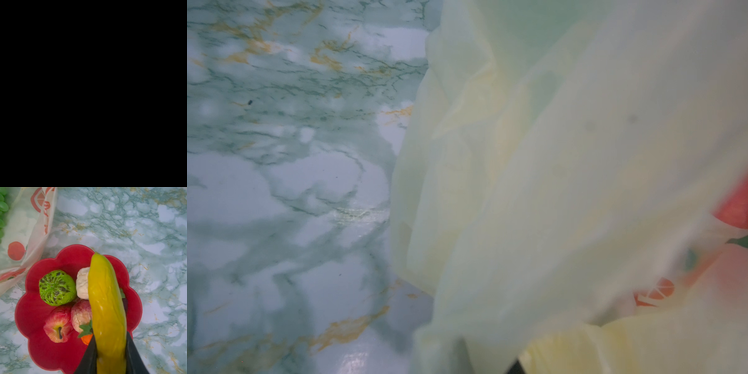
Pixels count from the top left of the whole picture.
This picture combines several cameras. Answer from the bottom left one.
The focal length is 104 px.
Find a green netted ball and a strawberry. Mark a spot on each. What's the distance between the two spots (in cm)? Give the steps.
Green netted ball: pixel (57, 287), depth ~ 19.0 cm
Strawberry: pixel (80, 314), depth ~ 17.2 cm
Gap across the image ~ 6.3 cm
Depth gap = 19.0 - 17.2 = 1.8 cm
Distance = sqrt(gap across the image**2 + depth gap**2) = sqrt(6.3**2 + 1.8**2) = 6.6 cm
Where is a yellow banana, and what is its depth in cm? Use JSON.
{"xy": [106, 300], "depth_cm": 7.4}
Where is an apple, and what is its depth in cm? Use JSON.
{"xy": [58, 327], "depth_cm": 19.8}
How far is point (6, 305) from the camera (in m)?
0.26
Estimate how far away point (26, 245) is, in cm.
26.2
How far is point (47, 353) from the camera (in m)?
0.22
